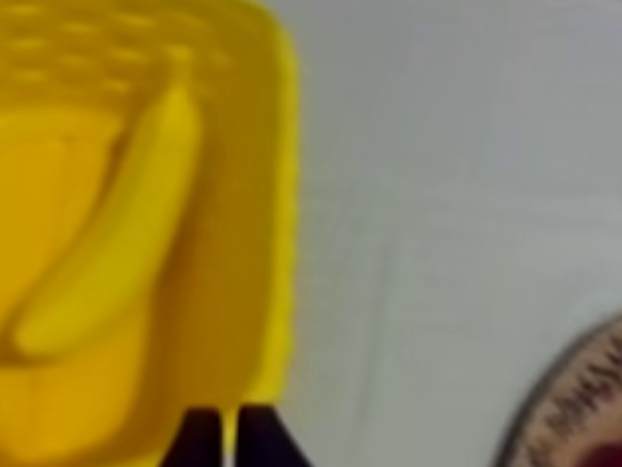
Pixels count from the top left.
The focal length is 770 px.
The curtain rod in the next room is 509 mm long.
[request] What is the depth value of the banana @ (122, 217)?
[reply] 35.8 cm
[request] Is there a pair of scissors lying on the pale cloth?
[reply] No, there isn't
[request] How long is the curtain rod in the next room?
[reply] The curtain rod is 509 mm long.
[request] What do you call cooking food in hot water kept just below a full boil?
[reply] Simmering
[request] need distance the banana @ (122, 217) to the spot at (394, 6)
[reply] 27.3 cm
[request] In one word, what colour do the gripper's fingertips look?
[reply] Black
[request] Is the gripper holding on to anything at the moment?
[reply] No, nothing
